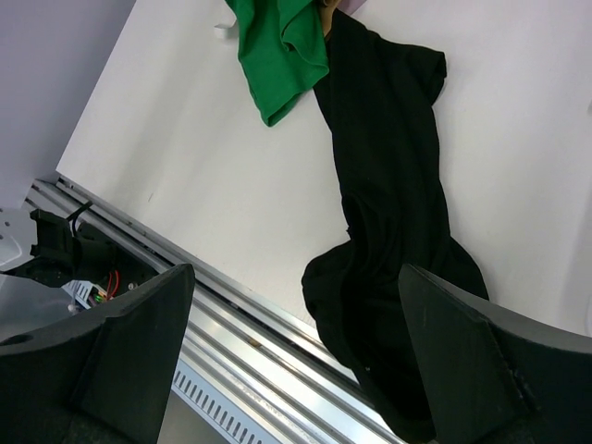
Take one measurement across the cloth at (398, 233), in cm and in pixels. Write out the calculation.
Real size ≈ 39.7 cm
Endpoints: (386, 422), (410, 45)
Size in the image = √((410 - 386)² + (422 - 45)²) = 378 px
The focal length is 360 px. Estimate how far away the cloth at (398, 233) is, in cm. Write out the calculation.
Distance = focal length · real size / size in the image = 360 · 39.7 / 378 = 37.8 cm
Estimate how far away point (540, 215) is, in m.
0.338
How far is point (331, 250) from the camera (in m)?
0.404
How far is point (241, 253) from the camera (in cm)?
47.4
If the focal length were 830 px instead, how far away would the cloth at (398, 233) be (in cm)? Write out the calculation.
Distance = focal length · real size / size in the image = 830 · 39.7 / 378 = 87.2 cm
